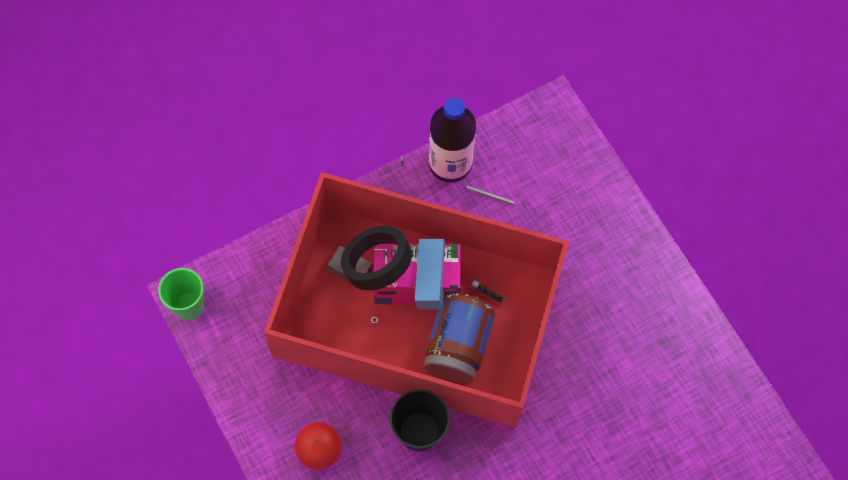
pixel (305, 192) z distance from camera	2.87 meters
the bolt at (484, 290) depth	2.04 meters
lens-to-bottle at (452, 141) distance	1.99 meters
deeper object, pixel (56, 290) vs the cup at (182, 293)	pixel (56, 290)
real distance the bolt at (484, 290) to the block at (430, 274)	0.12 meters
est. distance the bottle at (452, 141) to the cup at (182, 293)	0.47 meters
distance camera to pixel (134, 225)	2.84 meters
